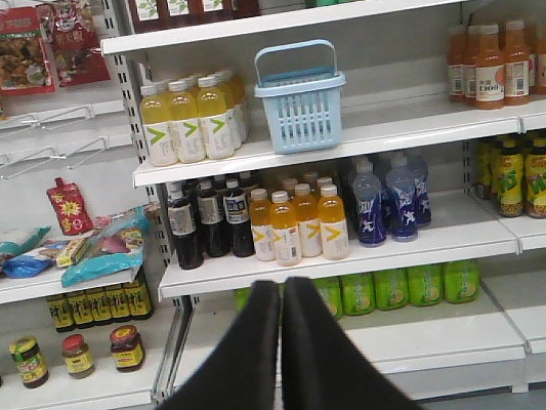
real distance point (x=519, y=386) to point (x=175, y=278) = 92 centimeters
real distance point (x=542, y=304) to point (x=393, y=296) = 39 centimeters
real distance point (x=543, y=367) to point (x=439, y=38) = 90 centimeters
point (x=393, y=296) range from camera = 146 centimeters
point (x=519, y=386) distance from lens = 132 centimeters
